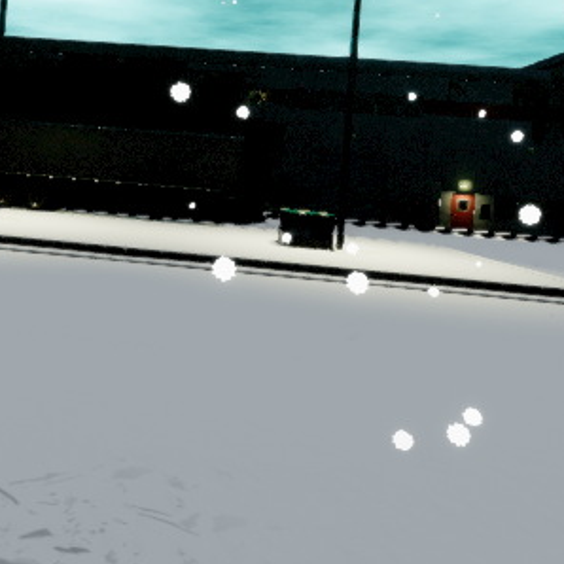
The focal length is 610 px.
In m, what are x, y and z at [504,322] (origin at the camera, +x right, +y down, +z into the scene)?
(3.41, 0.51, 11.02)

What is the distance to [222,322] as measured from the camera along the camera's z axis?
27.2 feet

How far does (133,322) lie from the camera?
7642 mm

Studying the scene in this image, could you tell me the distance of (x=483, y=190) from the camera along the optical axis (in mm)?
43306

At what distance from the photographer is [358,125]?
41.6 metres

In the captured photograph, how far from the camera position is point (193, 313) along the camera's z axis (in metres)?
8.67

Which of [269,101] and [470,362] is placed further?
[269,101]

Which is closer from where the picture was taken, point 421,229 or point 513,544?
point 513,544

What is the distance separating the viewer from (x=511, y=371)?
7814mm

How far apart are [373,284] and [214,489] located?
395 inches

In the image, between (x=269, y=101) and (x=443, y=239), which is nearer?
(x=443, y=239)

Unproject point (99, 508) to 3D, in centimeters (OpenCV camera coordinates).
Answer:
(-101, 120, 346)

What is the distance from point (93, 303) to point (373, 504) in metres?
5.43

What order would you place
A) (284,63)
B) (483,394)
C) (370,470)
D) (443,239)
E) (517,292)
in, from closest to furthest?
(370,470) → (483,394) → (517,292) → (443,239) → (284,63)

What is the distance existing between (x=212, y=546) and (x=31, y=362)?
119 inches

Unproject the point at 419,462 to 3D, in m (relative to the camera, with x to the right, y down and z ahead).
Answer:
(0.87, 1.18, 4.82)

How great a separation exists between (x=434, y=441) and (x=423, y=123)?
130ft

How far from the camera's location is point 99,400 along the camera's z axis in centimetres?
496

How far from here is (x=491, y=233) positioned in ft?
135

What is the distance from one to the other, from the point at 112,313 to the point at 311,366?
277 centimetres

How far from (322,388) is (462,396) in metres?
1.38

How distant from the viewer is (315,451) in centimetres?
471

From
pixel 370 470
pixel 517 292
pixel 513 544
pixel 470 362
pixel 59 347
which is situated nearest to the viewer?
pixel 513 544
